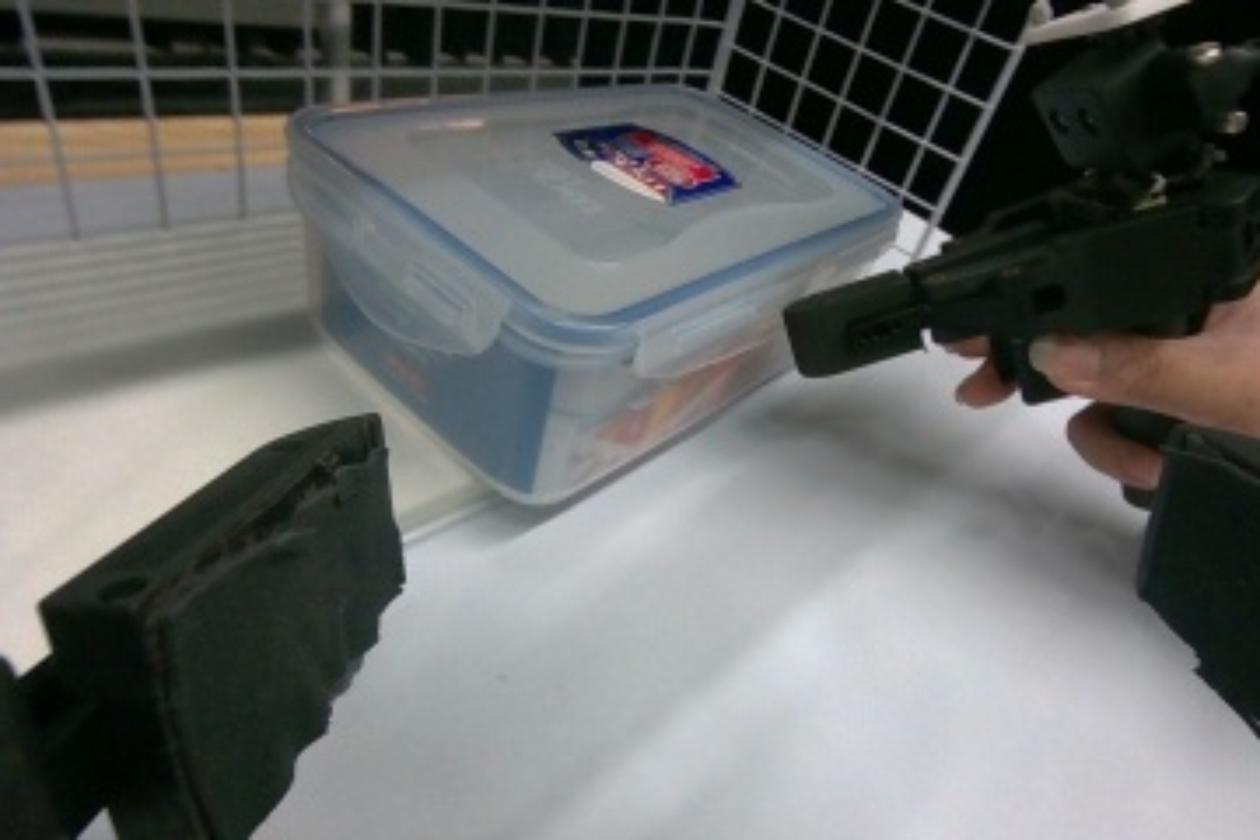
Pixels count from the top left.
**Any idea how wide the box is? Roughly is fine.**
18 centimeters.

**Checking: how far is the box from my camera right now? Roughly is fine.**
20 centimeters.

